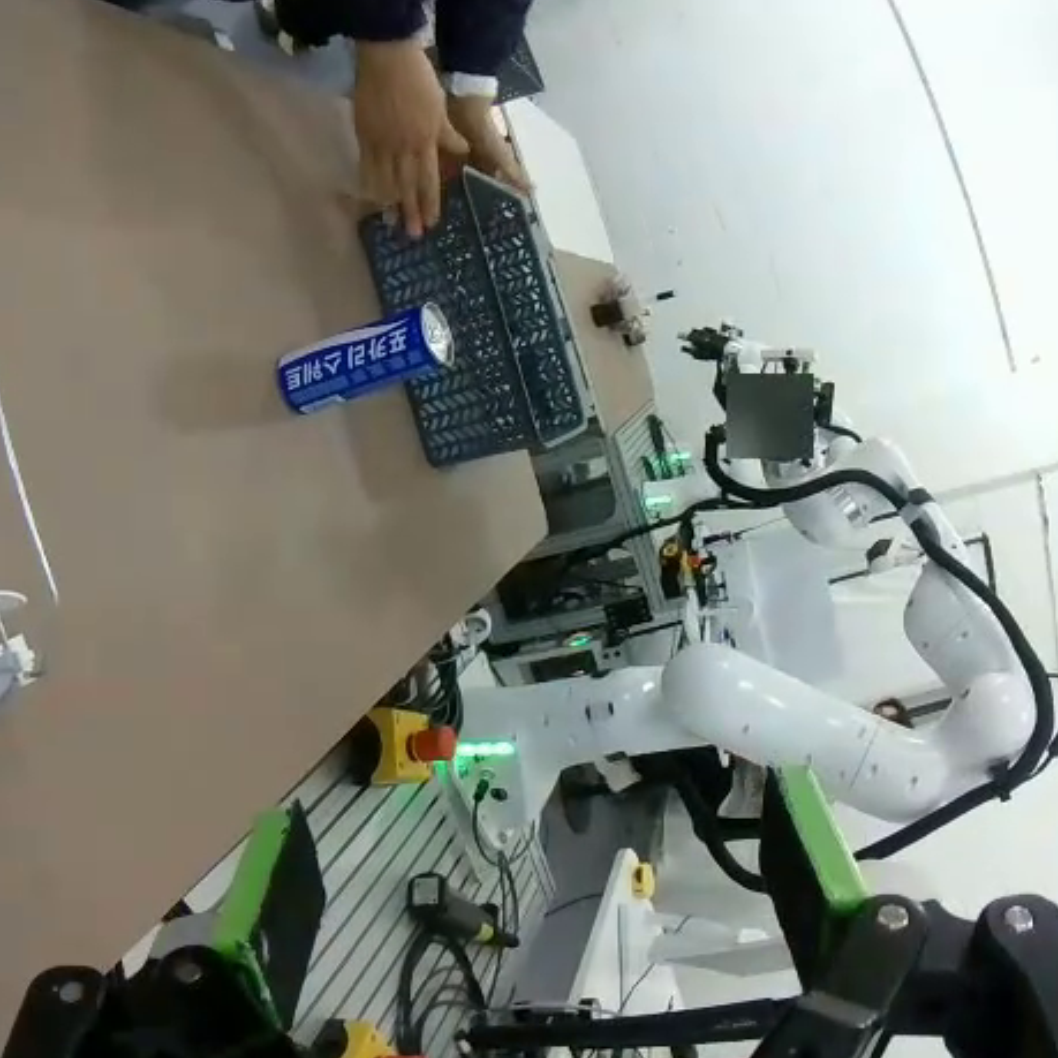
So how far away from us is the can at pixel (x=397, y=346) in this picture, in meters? About 0.60 meters.
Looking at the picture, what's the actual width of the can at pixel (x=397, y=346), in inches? About 2 inches.
